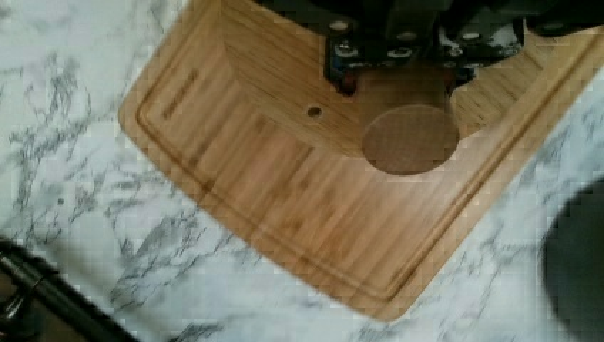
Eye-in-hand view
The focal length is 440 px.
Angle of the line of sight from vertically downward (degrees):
10 degrees
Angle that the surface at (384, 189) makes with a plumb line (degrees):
89 degrees
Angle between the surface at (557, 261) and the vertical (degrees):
86 degrees
